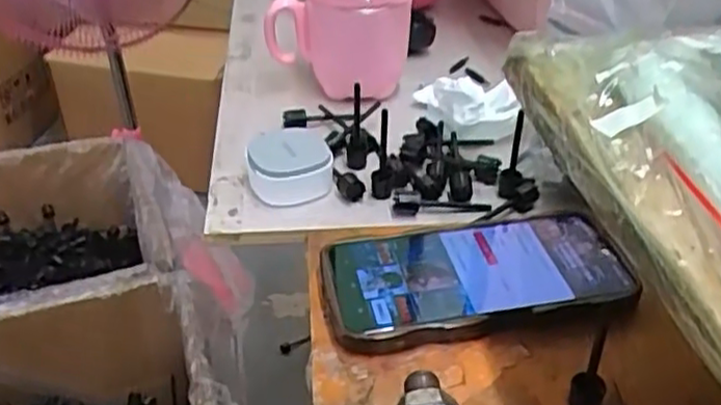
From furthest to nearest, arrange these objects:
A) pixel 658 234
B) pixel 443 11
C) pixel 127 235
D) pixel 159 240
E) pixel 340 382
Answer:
pixel 127 235 → pixel 159 240 → pixel 443 11 → pixel 340 382 → pixel 658 234

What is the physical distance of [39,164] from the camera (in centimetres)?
103.7

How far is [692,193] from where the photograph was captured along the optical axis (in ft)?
0.790

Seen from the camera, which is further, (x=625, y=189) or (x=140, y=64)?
(x=140, y=64)

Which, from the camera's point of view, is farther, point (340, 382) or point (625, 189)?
point (340, 382)

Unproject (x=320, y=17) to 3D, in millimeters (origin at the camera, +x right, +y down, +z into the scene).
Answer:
(-29, -134, 525)

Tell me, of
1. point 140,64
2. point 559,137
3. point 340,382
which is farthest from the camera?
point 140,64

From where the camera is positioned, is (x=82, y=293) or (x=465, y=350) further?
(x=82, y=293)

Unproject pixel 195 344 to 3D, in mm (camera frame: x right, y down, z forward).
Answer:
(-158, 136, 701)

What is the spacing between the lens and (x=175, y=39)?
4.789 feet

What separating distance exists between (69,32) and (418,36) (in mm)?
589

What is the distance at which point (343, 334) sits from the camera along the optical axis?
0.371 metres

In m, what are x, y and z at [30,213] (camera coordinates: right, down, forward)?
(-0.479, 0.016, 1.059)

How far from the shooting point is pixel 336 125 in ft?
1.764

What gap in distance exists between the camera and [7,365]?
78.4 cm

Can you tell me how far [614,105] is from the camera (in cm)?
28.8

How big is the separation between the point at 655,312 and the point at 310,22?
1.041ft

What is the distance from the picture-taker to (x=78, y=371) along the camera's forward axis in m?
0.808

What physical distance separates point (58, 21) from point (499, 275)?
2.709ft

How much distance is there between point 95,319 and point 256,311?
0.577 m

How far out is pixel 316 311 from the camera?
39.9cm

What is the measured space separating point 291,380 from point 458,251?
36.64 inches

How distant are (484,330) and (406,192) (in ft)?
0.406
